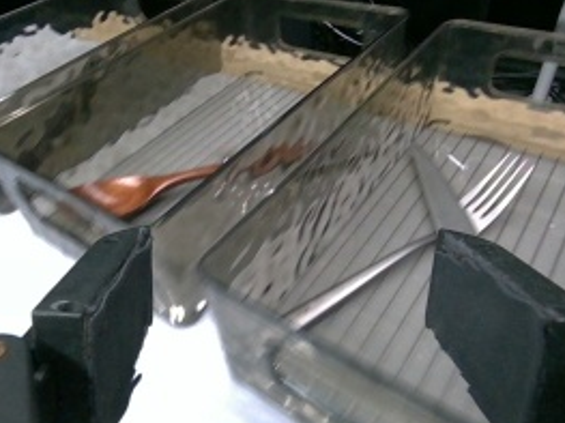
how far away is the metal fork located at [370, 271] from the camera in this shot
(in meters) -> 0.262 m, roughly.
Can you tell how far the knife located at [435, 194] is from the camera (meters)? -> Somewhere near 0.307 m.
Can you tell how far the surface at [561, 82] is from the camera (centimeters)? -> Estimated at 165.1 cm.
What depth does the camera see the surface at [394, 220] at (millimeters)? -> Close to 293 mm.
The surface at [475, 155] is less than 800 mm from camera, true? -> Yep.
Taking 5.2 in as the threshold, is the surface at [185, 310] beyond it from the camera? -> Yep.
